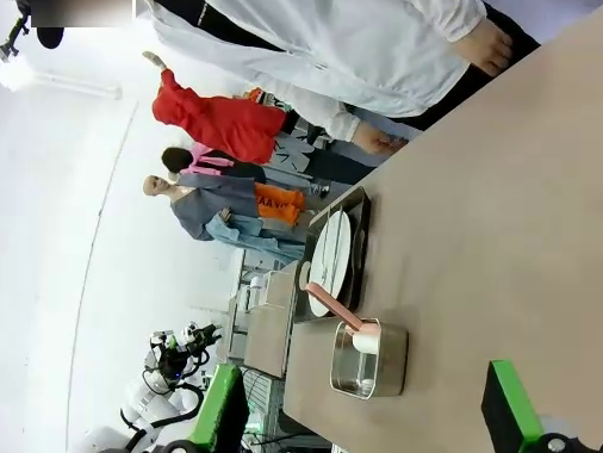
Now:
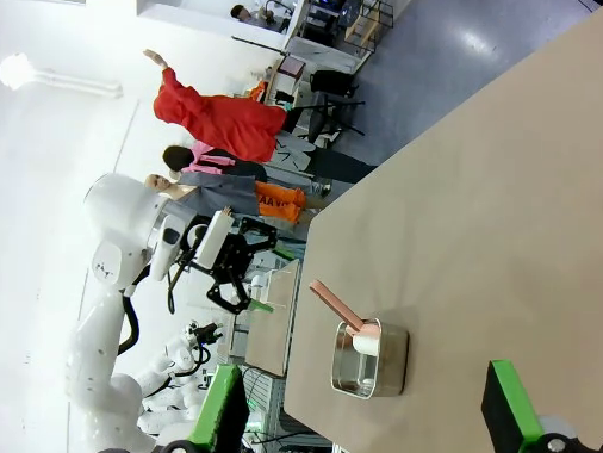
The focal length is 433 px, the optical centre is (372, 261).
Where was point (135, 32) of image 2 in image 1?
[134, 34]
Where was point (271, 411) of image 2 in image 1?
[270, 413]
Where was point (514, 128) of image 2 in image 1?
[513, 128]
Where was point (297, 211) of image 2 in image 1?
[296, 212]
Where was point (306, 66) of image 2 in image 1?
hidden
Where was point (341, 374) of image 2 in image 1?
[340, 375]
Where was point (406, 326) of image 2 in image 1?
[406, 325]
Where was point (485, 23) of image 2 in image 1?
hidden
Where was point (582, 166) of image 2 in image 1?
[581, 166]
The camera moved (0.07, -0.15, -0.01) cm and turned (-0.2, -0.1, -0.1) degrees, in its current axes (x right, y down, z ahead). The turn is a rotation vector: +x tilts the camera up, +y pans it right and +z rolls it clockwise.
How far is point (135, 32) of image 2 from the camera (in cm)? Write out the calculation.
In image 1: (134, 34)
Lens distortion: too large to triangulate
Depth ≈ 358.3 cm
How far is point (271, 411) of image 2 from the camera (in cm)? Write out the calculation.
In image 1: (270, 413)
Lens distortion: too large to triangulate
Depth ≈ 205.0 cm
